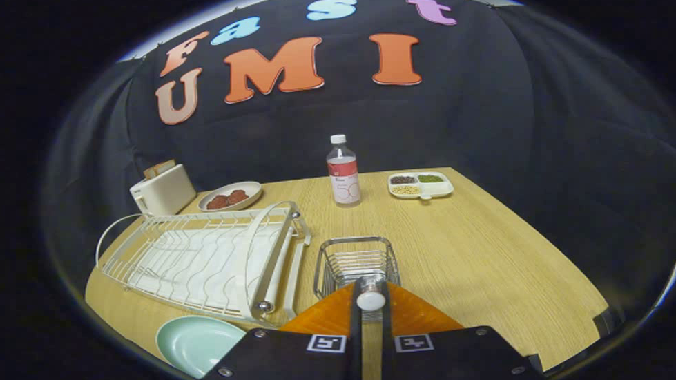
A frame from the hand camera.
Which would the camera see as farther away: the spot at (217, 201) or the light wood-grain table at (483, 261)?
the spot at (217, 201)
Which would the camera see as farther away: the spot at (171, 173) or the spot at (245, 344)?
the spot at (171, 173)
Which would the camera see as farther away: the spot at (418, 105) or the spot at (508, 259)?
the spot at (418, 105)
